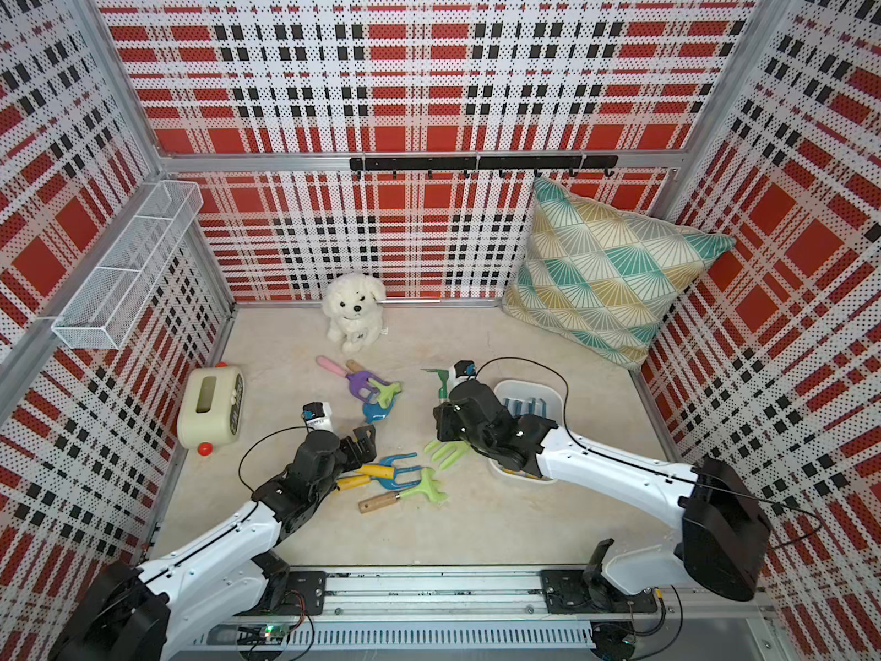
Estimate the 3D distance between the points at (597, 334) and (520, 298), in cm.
21.9
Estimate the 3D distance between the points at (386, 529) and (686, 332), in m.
0.82
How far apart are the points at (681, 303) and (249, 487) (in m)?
1.02
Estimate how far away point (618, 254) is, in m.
0.89
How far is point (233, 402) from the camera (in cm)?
92.2
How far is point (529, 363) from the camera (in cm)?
74.2
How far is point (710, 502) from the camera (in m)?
0.48
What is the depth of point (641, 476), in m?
0.47
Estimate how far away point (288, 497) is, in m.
0.63
